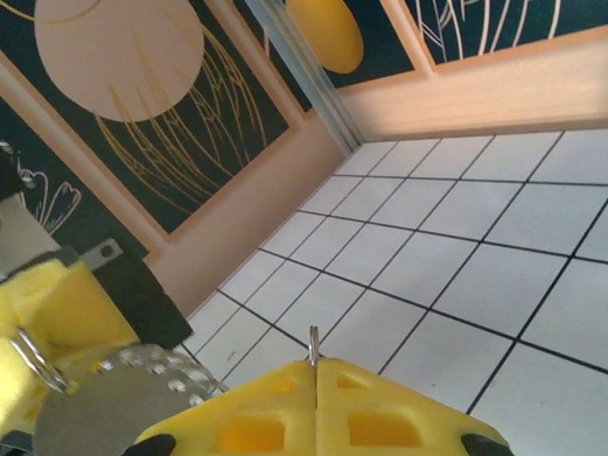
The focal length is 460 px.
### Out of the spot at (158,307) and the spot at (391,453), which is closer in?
spot at (391,453)

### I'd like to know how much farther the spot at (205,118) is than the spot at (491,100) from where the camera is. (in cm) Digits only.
15.9

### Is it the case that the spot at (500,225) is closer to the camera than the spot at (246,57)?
yes

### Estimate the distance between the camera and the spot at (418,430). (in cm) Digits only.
6.7

